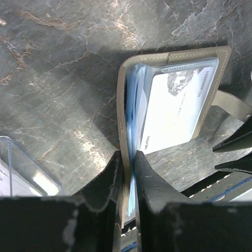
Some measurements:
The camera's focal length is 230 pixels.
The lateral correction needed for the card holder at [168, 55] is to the right.
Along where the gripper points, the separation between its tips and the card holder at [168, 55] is 0.066 m.
